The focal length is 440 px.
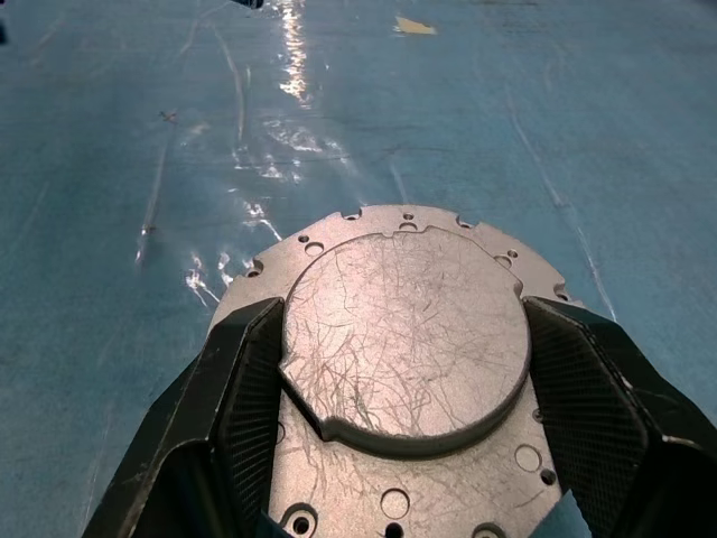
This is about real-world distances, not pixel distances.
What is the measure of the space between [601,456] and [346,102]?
7.09 inches

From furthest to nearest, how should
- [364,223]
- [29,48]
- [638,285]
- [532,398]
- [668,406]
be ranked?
[29,48]
[638,285]
[364,223]
[532,398]
[668,406]

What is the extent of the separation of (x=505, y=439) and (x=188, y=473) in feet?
0.182

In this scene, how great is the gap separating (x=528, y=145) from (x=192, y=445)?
0.603 feet

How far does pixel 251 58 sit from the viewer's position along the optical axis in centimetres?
22.8

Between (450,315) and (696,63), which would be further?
(696,63)

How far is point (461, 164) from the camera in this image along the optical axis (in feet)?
0.600

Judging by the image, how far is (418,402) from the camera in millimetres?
81

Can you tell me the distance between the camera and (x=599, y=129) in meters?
0.204

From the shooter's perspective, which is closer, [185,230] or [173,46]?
[185,230]

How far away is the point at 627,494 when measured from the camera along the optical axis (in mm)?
63

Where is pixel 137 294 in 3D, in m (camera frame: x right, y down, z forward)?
(-0.066, 0.007, 0.136)

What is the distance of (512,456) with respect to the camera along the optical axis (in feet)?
0.263

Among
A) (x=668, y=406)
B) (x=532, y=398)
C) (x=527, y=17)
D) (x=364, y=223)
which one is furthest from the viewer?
(x=527, y=17)

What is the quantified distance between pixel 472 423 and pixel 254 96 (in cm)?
18.0

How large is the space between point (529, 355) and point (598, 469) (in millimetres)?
25

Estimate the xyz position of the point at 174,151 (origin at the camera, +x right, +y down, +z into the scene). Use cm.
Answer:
(-7.2, -4.8, 17.8)

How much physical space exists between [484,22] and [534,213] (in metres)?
0.167

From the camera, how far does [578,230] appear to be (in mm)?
163

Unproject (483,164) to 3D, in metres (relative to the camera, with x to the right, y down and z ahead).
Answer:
(0.054, -0.044, 0.184)

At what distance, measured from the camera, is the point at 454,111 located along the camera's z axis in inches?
8.15

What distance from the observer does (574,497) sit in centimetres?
7.7
